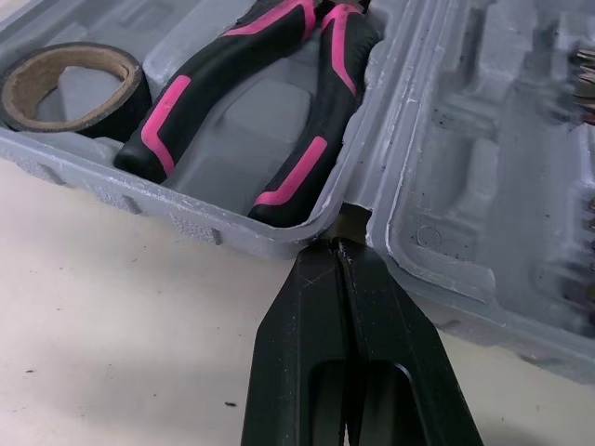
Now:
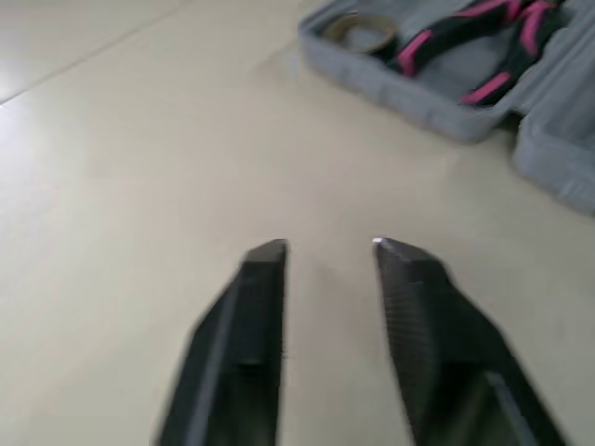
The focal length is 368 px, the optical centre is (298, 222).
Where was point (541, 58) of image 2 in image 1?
[365, 95]
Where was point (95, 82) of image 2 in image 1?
out of view
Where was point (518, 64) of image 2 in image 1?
[336, 113]
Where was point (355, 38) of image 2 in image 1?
[70, 91]
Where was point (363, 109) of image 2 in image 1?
[103, 234]
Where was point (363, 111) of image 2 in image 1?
[104, 238]
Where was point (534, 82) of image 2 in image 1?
[365, 143]
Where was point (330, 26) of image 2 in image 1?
[16, 74]
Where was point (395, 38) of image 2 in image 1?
[140, 83]
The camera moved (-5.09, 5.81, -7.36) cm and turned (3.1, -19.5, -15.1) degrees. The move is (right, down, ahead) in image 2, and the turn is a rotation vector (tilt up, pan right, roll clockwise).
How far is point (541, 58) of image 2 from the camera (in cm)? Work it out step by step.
Match in image 1: (365, 95)
Lens distortion: small
With the camera's turn undone = (365, 95) rotated by (-3.1, 19.5, 15.1) degrees = (539, 142)
Disparity in y = 142 - 58 = 84 px
Pixels from centre = 142 - 222 = -80 px
Depth = (focal length * move down - pixels from centre * move ahead) / disparity = (368 * 5.81 - (-80) * (-7.36)) / 84 = (2138.08 - 588.8) / 84 = 1549.28 / 84 = 18.4 cm
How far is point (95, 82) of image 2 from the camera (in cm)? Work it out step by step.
Match in image 1: out of view, so can't triangulate
Depth ≈ 22.3 cm
